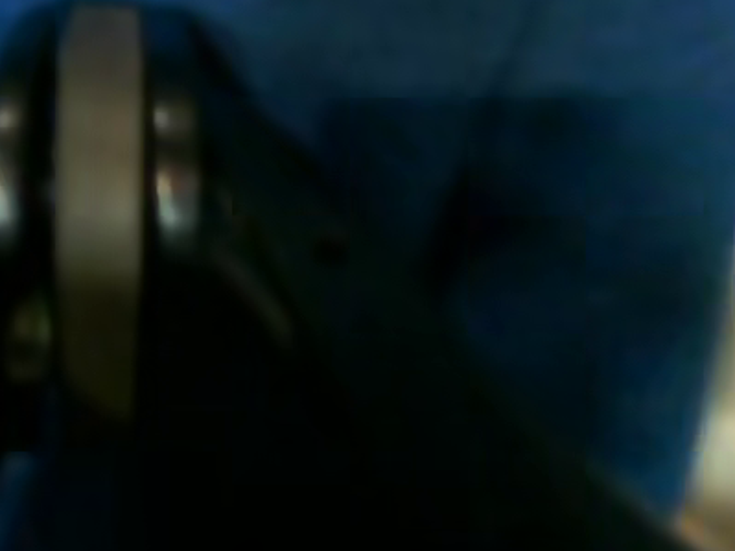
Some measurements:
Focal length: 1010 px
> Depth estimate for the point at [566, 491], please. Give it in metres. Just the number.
0.067
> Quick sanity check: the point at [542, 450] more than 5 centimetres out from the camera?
yes
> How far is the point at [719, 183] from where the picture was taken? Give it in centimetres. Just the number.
11.0
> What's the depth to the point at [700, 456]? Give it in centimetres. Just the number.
12.3
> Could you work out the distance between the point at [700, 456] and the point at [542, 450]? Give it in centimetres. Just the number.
5.8
